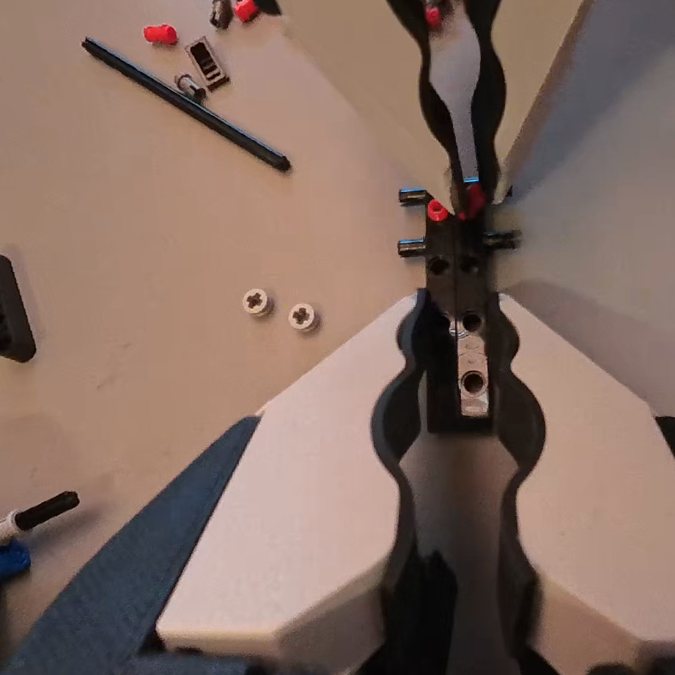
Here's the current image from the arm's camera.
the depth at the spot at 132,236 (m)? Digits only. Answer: 0.203
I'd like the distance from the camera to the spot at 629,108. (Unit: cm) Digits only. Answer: 15.9
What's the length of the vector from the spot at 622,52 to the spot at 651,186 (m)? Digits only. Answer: 0.046
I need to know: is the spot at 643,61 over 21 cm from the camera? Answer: No.
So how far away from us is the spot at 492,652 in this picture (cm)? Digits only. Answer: 12.9
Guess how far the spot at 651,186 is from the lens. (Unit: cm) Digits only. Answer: 15.0
